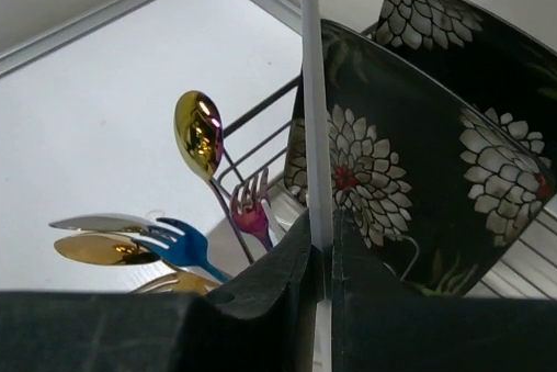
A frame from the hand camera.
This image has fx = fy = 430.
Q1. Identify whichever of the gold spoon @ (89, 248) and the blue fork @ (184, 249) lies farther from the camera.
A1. blue fork

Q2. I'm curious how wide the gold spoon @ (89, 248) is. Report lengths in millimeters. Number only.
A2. 17

